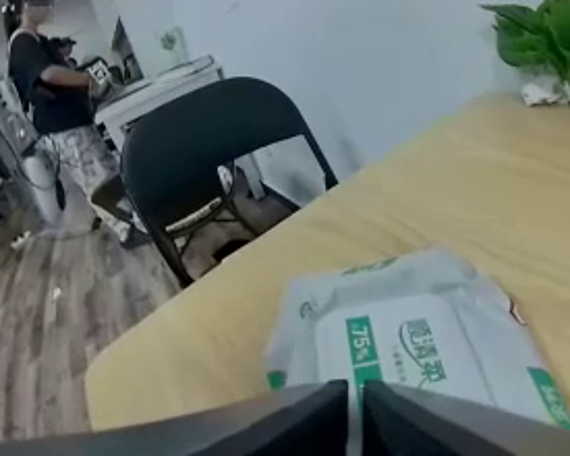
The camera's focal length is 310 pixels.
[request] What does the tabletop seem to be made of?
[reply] It seems to be made of light-coloured wood or a wood-look laminate.
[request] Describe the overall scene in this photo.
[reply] A white and green pack lies on a light wooden table, with the dark gripper showing at the bottom edge and green leaves at the upper right. Behind the table are a black folding chair and a pale wall. At the upper left, a person in a dark top stands by a white table on a wood-look floor.
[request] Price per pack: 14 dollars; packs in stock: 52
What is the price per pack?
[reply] The price is 14 dollars per pack.
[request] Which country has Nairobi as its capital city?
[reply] Nairobi is the capital of Kenya.
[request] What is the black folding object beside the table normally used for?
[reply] It is a chair, normally used for sitting on.
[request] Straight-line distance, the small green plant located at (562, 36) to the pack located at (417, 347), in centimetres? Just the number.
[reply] 40.0
